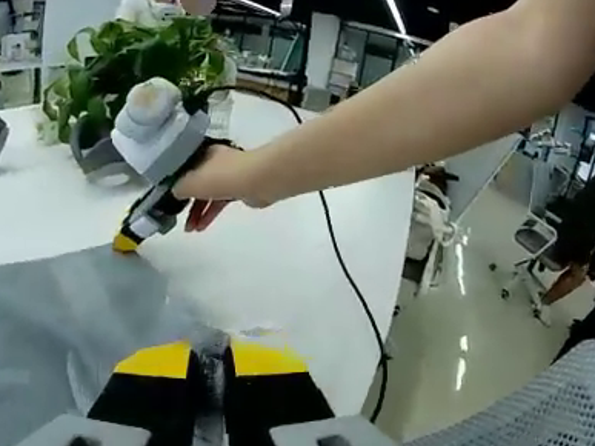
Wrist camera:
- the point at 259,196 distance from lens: 10.4in
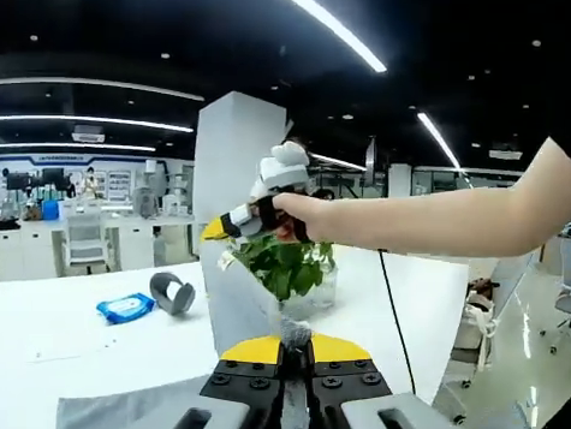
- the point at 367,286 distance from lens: 39.2in
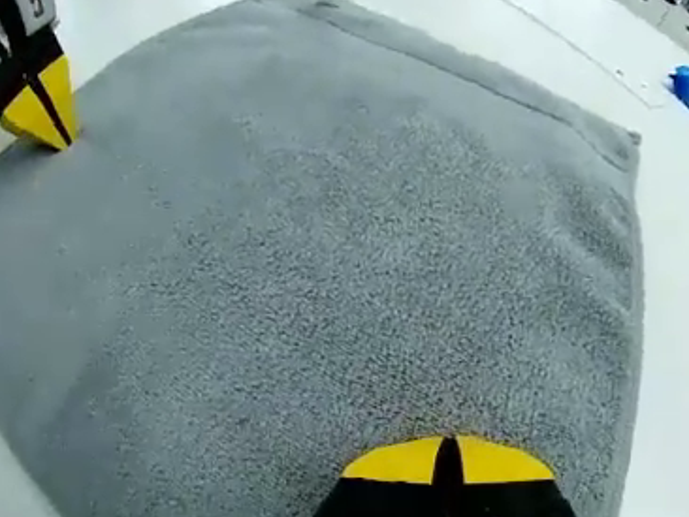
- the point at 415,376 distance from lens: 5.0in
